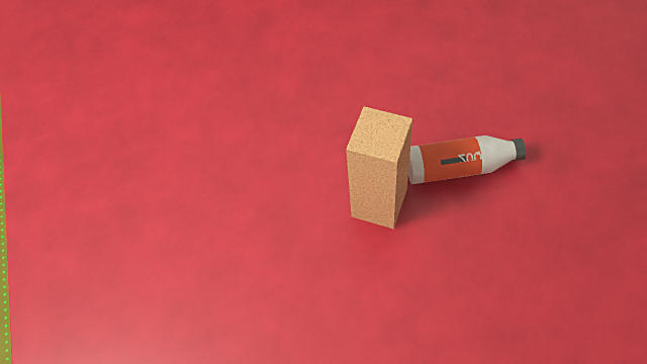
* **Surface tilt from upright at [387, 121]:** 90 degrees
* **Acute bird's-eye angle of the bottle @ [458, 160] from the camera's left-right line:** 7 degrees
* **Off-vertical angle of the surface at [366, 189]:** 0 degrees
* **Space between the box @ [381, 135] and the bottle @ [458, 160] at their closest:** 7 mm
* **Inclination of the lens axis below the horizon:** 59 degrees
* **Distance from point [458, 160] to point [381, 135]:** 165 mm
